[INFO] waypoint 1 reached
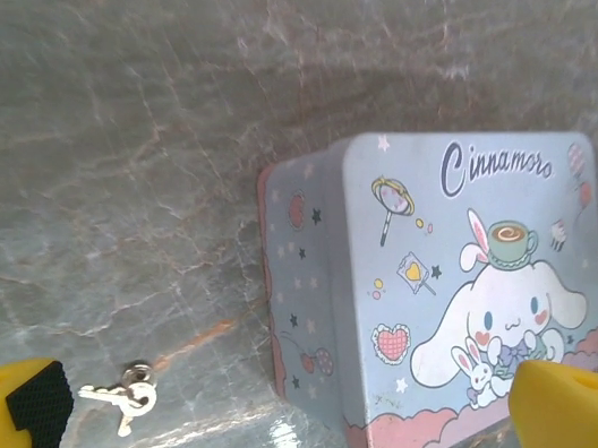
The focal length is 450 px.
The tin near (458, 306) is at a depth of 188 mm.
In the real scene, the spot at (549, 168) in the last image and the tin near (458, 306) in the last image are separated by 94 mm, point to point.
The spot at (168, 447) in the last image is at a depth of 198 mm.
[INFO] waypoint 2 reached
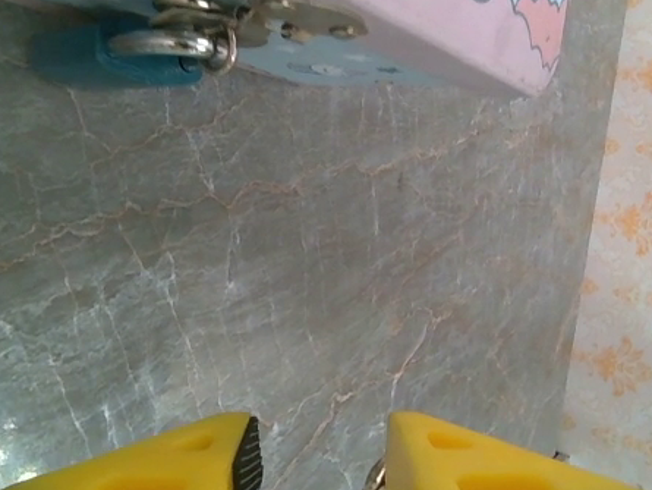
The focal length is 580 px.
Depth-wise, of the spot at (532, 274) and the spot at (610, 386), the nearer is the spot at (532, 274).
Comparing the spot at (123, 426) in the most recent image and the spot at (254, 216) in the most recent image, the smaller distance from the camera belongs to the spot at (123, 426) in the most recent image.
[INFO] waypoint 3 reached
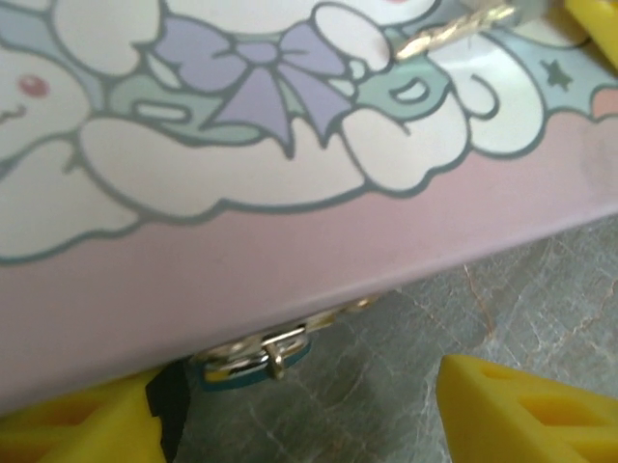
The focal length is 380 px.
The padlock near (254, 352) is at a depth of 72 mm.
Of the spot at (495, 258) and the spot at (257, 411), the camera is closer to the spot at (257, 411).
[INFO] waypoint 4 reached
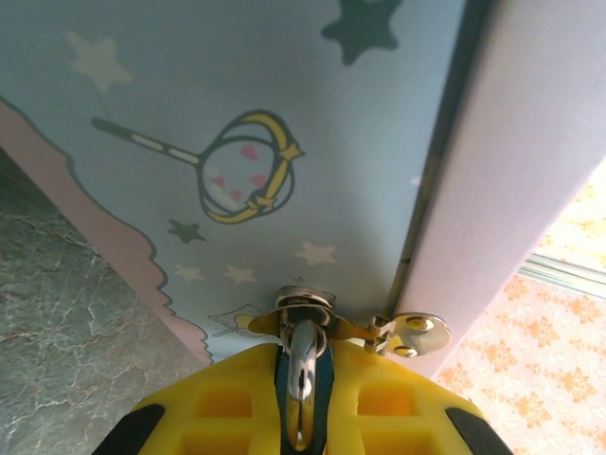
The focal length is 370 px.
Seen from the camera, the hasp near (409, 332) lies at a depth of 86 mm.
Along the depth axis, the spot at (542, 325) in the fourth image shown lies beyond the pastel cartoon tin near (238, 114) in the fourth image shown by 639 mm.
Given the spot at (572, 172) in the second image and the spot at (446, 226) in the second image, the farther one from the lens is the spot at (572, 172) in the second image.
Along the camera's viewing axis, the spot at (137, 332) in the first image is 192 mm out.
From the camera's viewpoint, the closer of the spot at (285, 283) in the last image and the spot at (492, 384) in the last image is the spot at (285, 283) in the last image.
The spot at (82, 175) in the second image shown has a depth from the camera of 128 mm.
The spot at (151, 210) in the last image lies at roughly 69 mm from the camera.
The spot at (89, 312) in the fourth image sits 123 mm from the camera.
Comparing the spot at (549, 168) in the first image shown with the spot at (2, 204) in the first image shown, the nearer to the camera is the spot at (2, 204) in the first image shown.
